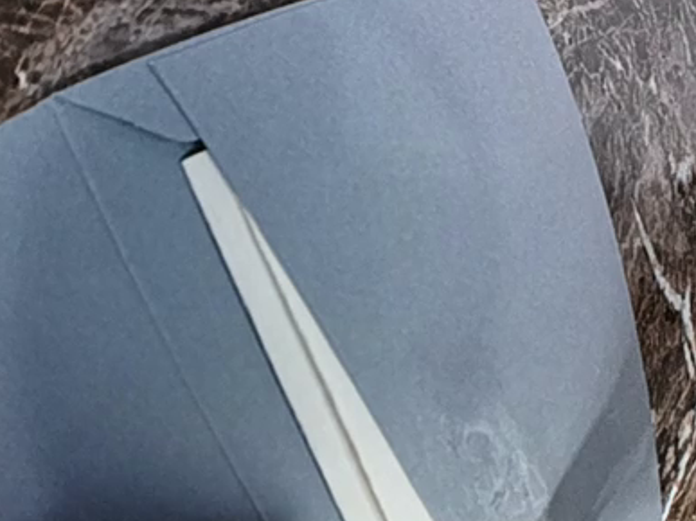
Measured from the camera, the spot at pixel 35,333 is 3.0 inches away.
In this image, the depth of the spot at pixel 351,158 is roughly 4.2 inches.
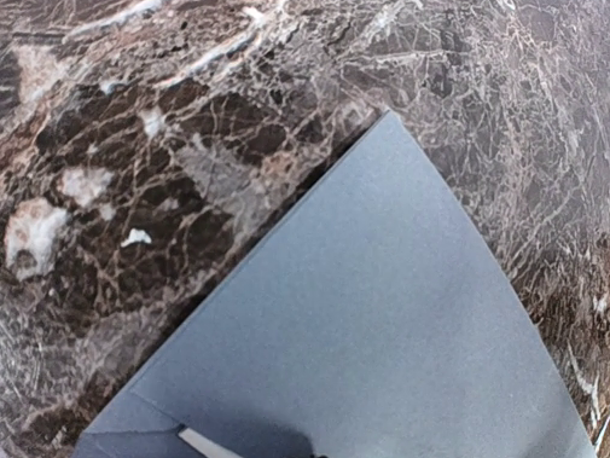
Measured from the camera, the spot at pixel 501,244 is 5.1 inches away.
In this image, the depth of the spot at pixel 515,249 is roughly 5.2 inches.
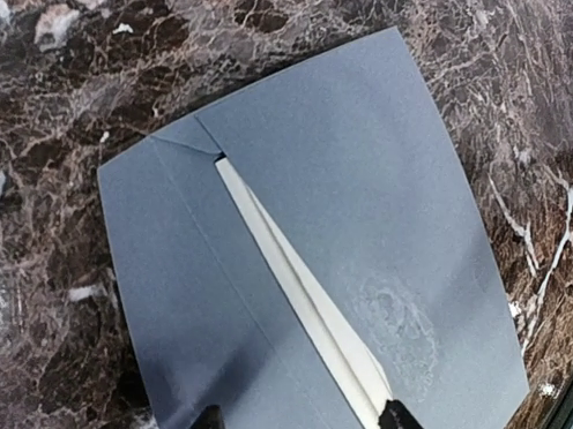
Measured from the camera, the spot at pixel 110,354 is 4.2 inches away.
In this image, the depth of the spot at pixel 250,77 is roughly 5.0 inches.
